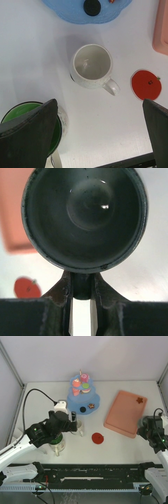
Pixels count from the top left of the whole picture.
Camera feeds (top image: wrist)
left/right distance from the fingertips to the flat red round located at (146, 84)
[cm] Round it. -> Seen from the wrist camera, the flat red round located at (146, 84) is offset from the fingertips by 12 cm right.
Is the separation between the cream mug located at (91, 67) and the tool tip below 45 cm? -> Yes.
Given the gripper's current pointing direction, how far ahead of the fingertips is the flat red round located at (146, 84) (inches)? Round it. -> Ignoring sideways offset, the flat red round located at (146, 84) is ahead of the fingertips along the approach axis by 7 in.
